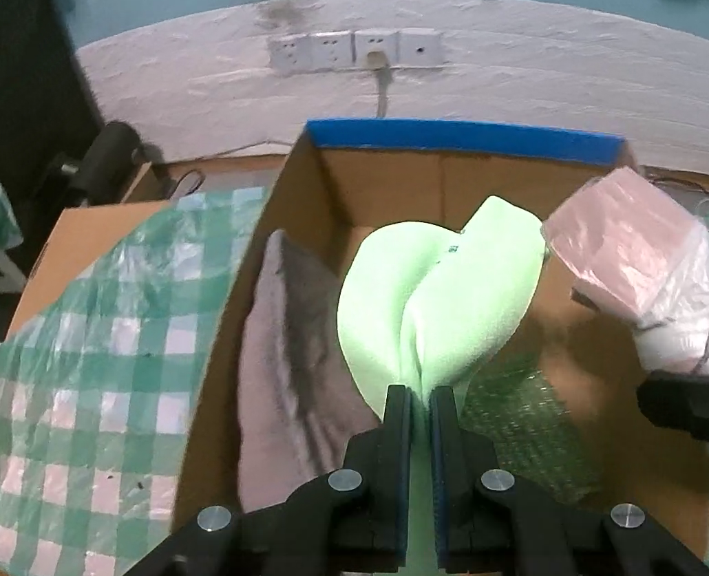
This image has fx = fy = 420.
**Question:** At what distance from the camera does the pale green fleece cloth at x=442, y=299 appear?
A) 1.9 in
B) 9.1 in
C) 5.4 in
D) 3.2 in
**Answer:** C)

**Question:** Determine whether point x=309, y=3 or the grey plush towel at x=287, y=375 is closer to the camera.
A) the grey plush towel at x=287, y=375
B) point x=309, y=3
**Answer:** A)

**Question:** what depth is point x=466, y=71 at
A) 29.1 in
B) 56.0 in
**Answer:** A)

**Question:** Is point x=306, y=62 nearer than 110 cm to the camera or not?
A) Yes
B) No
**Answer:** A)

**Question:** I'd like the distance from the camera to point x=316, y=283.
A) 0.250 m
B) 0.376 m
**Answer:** A)

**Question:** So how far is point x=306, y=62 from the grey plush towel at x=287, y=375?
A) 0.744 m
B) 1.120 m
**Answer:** A)

